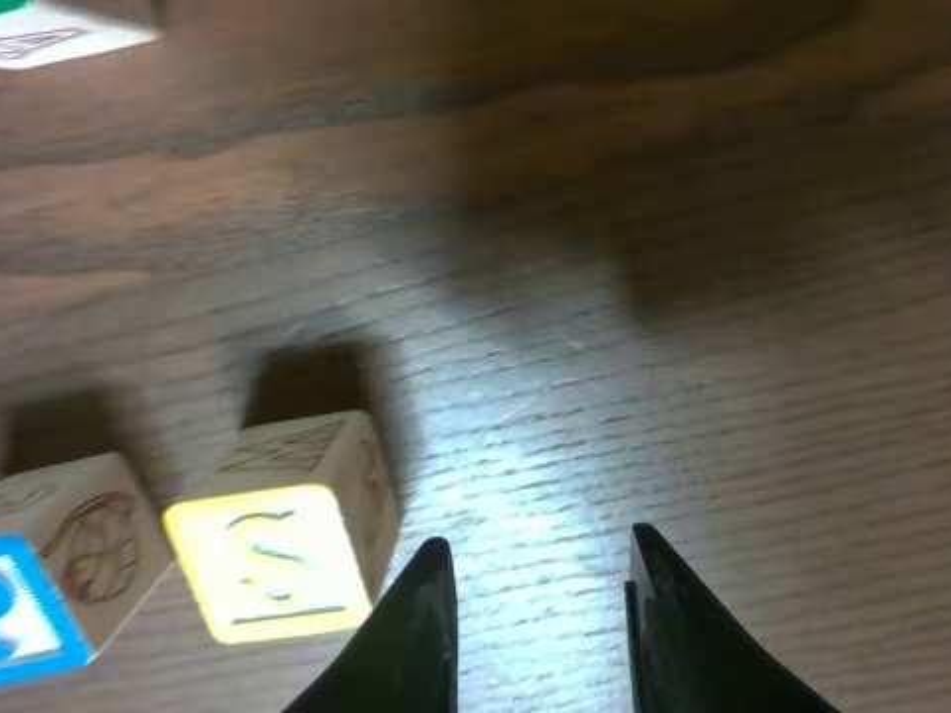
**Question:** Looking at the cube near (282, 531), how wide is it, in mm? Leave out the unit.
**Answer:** 42

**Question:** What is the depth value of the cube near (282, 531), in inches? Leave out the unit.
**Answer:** 4.3

